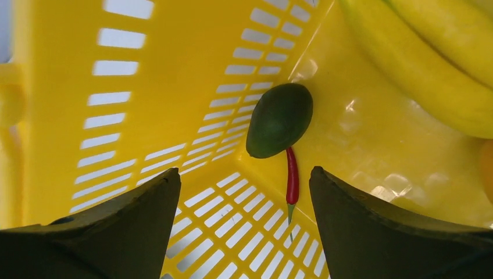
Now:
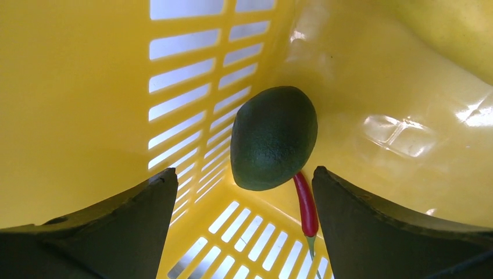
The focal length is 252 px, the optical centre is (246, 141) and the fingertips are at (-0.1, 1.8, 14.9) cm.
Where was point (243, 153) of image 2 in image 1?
[259, 126]
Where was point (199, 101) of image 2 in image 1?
[246, 75]
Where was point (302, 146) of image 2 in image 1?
[300, 127]
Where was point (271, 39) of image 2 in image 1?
[292, 55]
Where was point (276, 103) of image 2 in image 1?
[289, 94]
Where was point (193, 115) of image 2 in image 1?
[239, 83]
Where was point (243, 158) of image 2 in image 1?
[258, 130]
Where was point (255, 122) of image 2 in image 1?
[273, 104]
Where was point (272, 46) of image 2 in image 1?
[291, 60]
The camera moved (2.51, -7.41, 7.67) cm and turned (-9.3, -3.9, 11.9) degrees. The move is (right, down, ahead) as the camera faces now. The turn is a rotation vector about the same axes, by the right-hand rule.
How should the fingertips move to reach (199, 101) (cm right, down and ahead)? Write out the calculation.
In image 1: (246, 75)
Lens distortion: small
With the camera's turn undone = (246, 75) rotated by (9.3, 3.9, -11.9) degrees = (245, 29)
Disparity in y = 29 - 101 = -72 px
Pixels from centre = 29 - 141 = -112 px
Depth = (focal length * move down - pixels from centre * move ahead) / disparity = (252 * (-7.41) - (-112) * 7.67) / (-72) = (-1867.32 - (-859.04)) / (-72) = -1008.28 / (-72) = 14.0 cm
Right of the camera = (x - centre x) * depth / focal length = (199 - 246) * 14.0 / 252 = -2.6 cm
Down from the camera = (y - centre y) * depth / focal length = (101 - 141) * 14.0 / 252 = -2.2 cm
From the fingertips = (right, down, depth) - fingertips = (-2.6, -2.2, 14.0) - (-0.1, 1.8, 14.9) = (-2.5, -4.0, -0.9) cm
Between the fingers? no
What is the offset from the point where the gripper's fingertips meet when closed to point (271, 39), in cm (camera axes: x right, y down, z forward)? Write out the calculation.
In image 1: (292, 55)
Lens distortion: small
With the camera's turn undone = (292, 55) rotated by (9.3, 3.9, -11.9) degrees = (289, -6)
Disparity in y = -6 - 39 = -45 px
Pixels from centre = -6 - 141 = -147 px
Depth = (focal length * move down - pixels from centre * move ahead) / disparity = (252 * (-7.41) - (-147) * 7.67) / (-45) = (-1867.32 - (-1127.49)) / (-45) = -739.83 / (-45) = 16.4 cm
Right of the camera = (x - centre x) * depth / focal length = (271 - 246) * 16.4 / 252 = 1.6 cm
Down from the camera = (y - centre y) * depth / focal length = (39 - 141) * 16.4 / 252 = -6.6 cm
From the fingertips = (right, down, depth) - fingertips = (1.6, -6.6, 16.4) - (-0.1, 1.8, 14.9) = (1.7, -8.4, 1.5) cm
Between the fingers? no
